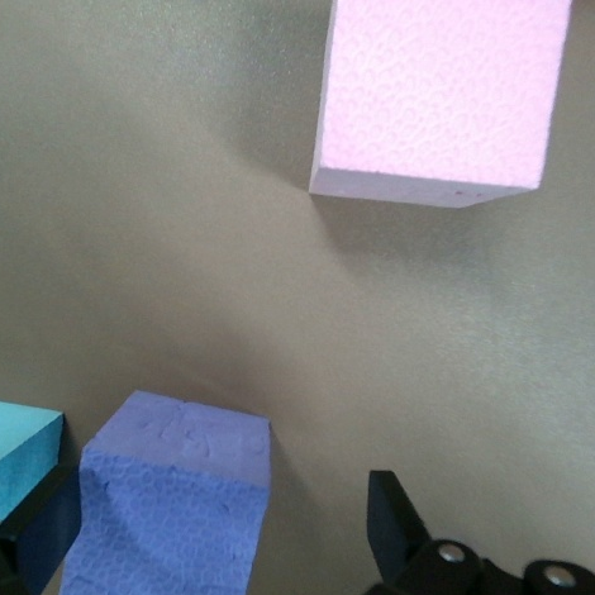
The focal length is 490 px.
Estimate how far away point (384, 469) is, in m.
0.21
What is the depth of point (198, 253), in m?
0.20
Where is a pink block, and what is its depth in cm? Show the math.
Pixel: (436, 94)
Edge pixels: (322, 85), (554, 108)
Size in pixels = sqrt((554 - 322)**2 + (108 - 85)**2) = 233 px
Actual size ~ 6.1 cm
Distance = focal length * actual size / size in pixels = 490 * 6.1 / 233 = 12.8 cm
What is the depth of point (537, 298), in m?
0.20
